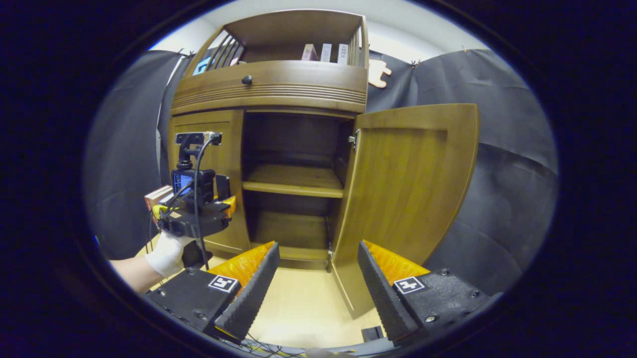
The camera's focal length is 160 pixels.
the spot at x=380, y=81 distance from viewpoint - 30 in
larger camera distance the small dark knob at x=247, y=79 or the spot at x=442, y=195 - the small dark knob at x=247, y=79
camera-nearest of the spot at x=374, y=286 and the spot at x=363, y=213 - the spot at x=374, y=286
